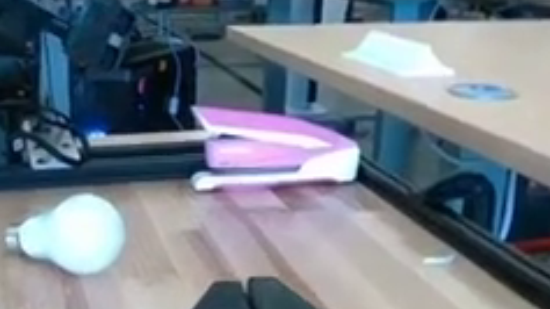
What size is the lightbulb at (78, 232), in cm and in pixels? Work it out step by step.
Real size ≈ 7.3 cm
Opposite edges: (36, 216), (122, 249)
Size in pixels = √((122 - 36)² + (249 - 216)²) = 92 px
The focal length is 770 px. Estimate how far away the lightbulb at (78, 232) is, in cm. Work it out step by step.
Distance = focal length × real size / size in pixels = 770 × 7.3 / 92 = 61.1 cm
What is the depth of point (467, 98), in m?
0.817
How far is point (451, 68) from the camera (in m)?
1.001
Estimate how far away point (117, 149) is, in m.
0.808
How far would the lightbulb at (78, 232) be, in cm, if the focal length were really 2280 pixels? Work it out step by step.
Distance = focal length × real size / size in pixels = 2280 × 7.3 / 92 = 180.9 cm
